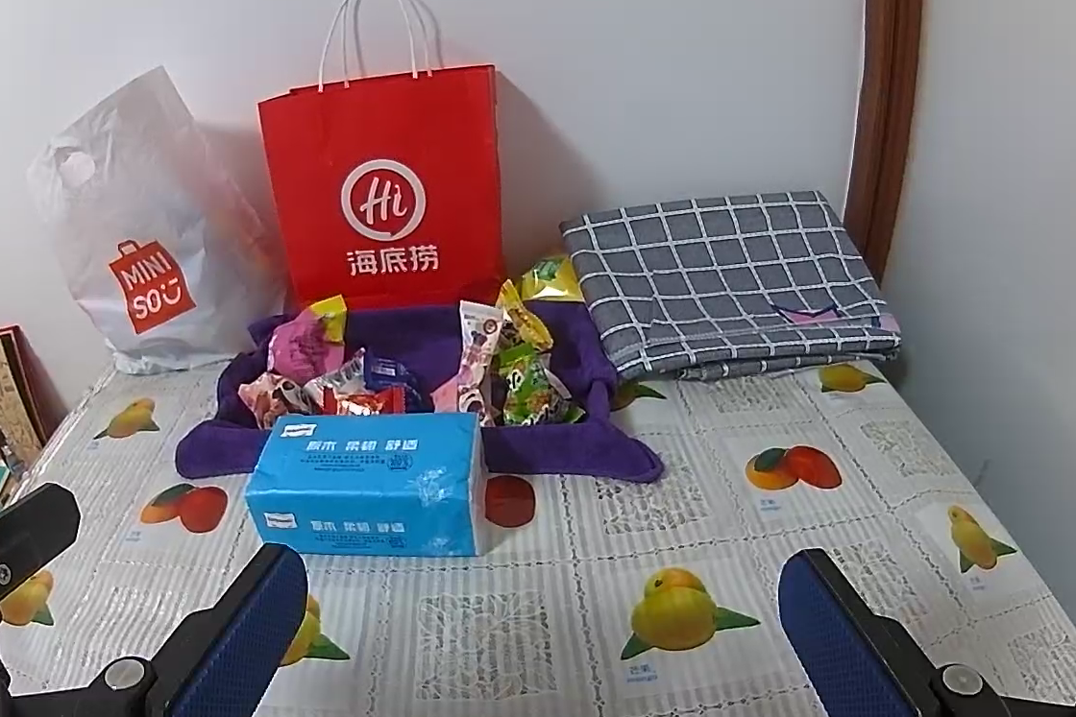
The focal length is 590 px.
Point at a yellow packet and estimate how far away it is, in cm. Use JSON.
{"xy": [519, 315], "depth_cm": 51.8}
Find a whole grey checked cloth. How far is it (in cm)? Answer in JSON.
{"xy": [705, 289], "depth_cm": 60.4}
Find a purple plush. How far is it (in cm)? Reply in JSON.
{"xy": [417, 336], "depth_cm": 60.2}
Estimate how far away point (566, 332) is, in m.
0.574
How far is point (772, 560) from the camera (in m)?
0.366
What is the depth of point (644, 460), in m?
0.432
